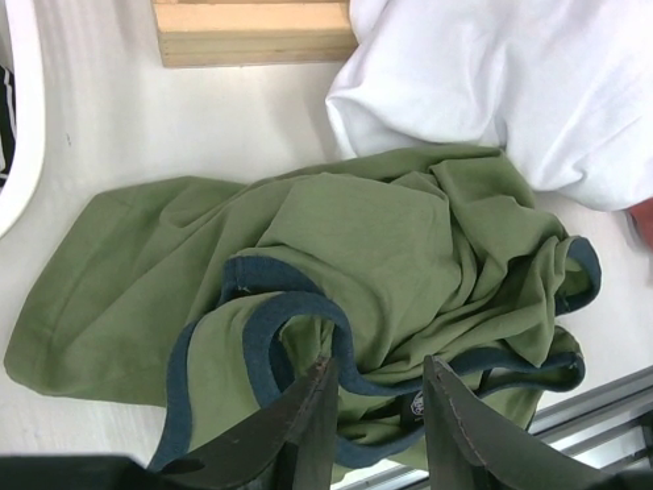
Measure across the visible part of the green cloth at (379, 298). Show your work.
True span: about 39.9 cm
Opposite edges: (9, 345), (598, 271)
Apparent span = sqrt((598 - 9)^2 + (345 - 271)^2) = 594 px
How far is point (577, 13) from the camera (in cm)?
31.4
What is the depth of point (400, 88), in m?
0.31
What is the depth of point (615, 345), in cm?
45.5
